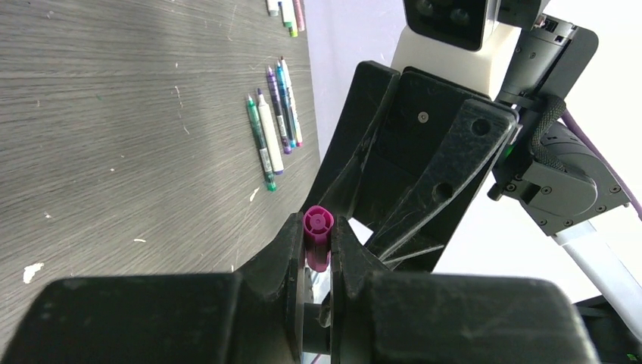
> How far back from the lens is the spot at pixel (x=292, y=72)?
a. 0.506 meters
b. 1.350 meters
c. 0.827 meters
a
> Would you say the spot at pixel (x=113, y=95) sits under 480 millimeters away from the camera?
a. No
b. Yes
b
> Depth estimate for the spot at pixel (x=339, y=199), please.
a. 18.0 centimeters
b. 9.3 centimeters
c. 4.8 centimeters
a
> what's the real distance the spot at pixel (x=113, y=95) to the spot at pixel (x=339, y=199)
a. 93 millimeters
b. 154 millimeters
b
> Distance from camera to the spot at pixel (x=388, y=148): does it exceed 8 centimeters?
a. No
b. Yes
b
